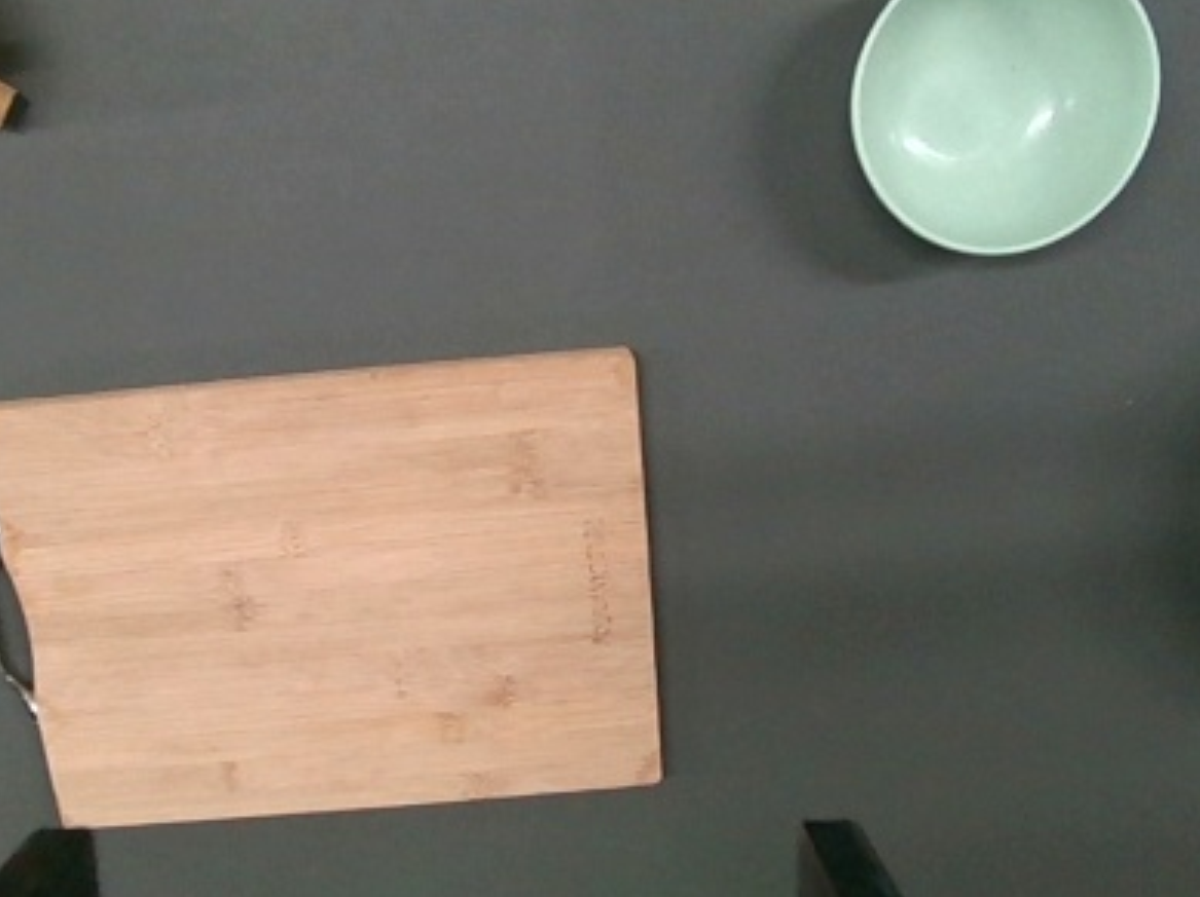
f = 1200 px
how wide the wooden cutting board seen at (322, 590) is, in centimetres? 32.5
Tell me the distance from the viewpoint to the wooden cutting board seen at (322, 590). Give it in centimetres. 61.9
